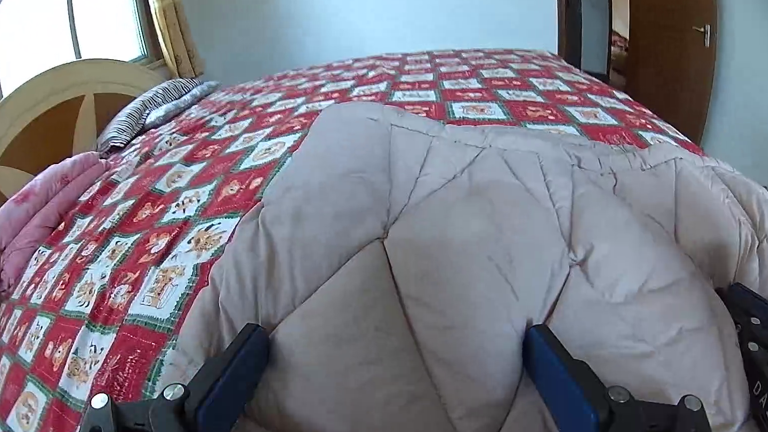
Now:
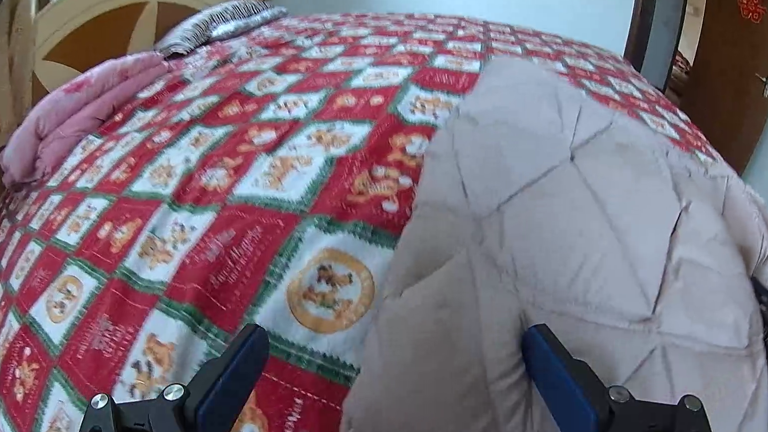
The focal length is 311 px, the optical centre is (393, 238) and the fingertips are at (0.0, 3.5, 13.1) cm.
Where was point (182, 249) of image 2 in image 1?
[94, 370]
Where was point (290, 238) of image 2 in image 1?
[155, 361]
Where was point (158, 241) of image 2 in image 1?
[81, 361]
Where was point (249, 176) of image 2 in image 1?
[140, 292]
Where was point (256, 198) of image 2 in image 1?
[140, 317]
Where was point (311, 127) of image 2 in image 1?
[196, 227]
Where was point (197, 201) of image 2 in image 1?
[106, 321]
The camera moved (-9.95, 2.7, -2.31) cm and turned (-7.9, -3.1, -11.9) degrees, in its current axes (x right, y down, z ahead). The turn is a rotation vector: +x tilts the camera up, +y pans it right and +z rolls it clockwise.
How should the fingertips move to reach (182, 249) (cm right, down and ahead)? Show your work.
Match in image 1: (94, 370)
Lens distortion: too large to triangulate
Depth by eye ≈ 19.5 cm
Right of the camera ≈ -16.0 cm
Down from the camera ≈ 0.8 cm
Offset = (right, down, depth) - fingertips = (-16.0, 0.8, 19.5) - (0.0, 3.5, 13.1) = (-16.0, -2.7, 6.4) cm
Between the fingers? no
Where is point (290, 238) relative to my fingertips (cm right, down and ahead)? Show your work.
Match in image 1: (155, 361)
Lens distortion: too large to triangulate
Depth by eye ≈ 19.6 cm
Right of the camera ≈ -6.8 cm
Down from the camera ≈ -0.1 cm
Offset = (right, down, depth) - fingertips = (-6.8, -0.1, 19.6) - (0.0, 3.5, 13.1) = (-6.8, -3.6, 6.5) cm
Between the fingers? no
